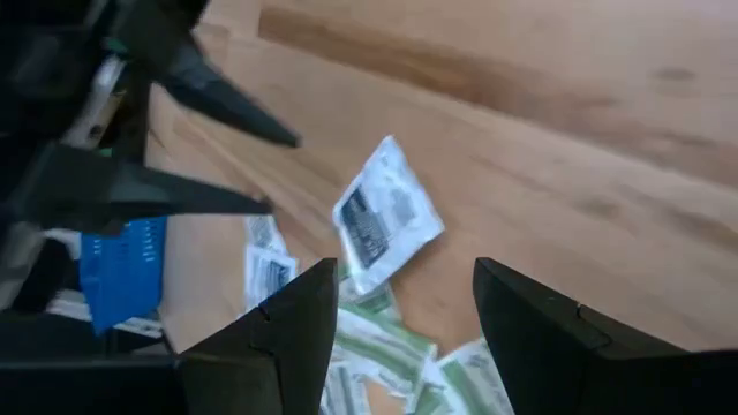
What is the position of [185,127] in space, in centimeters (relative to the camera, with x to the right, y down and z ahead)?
(-17.2, -7.3, 33.5)

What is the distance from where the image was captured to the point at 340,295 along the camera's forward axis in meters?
0.19

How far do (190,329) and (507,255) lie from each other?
1.069ft

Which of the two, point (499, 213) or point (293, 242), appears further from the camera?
point (293, 242)

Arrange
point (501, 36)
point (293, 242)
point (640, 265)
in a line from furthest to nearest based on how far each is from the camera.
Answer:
point (293, 242) > point (501, 36) > point (640, 265)

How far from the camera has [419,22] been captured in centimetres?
14.7

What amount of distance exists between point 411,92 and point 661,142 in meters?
0.09

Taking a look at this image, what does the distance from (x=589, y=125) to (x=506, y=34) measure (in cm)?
4.1

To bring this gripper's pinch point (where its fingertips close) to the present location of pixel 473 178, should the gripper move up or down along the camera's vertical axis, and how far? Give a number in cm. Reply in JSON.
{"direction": "up", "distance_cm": 2.9}

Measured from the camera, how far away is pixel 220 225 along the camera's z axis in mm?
288

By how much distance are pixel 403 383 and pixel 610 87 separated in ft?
0.44

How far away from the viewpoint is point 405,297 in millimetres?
159

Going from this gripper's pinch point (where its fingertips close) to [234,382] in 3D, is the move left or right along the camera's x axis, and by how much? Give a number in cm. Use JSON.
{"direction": "left", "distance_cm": 2.8}

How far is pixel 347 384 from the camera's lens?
187 mm

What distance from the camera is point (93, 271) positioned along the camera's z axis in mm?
426

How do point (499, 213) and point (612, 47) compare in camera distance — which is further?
point (499, 213)

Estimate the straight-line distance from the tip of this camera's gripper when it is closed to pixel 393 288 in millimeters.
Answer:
57

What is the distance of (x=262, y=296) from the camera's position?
23.9 centimetres

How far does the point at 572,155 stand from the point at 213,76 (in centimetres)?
13.4

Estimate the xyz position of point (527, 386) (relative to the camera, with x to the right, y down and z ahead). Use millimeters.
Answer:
(32, 37, 77)

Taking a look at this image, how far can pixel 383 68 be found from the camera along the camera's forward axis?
162 millimetres

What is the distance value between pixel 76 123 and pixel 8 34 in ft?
0.11

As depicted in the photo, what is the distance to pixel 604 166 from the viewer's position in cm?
10.4

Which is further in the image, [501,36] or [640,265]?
[501,36]

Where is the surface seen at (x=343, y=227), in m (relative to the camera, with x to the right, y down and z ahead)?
(-0.016, 0.010, 0.182)

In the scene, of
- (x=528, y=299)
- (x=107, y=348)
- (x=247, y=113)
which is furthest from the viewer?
(x=107, y=348)

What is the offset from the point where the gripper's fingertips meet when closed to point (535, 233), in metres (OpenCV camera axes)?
(0.041, -0.010, 0.010)
